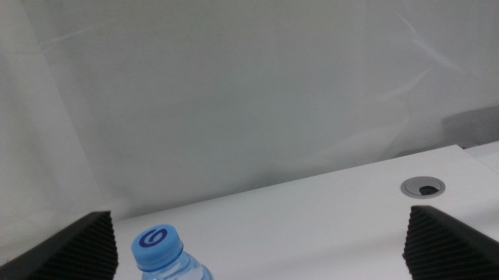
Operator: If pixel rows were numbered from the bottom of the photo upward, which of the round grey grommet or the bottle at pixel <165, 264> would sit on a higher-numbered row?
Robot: The round grey grommet
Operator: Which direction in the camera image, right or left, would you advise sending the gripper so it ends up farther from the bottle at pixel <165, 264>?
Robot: Right
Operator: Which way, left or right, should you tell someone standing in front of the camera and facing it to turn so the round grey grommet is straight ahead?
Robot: Left
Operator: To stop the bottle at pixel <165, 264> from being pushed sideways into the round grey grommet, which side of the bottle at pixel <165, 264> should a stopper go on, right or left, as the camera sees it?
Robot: Right
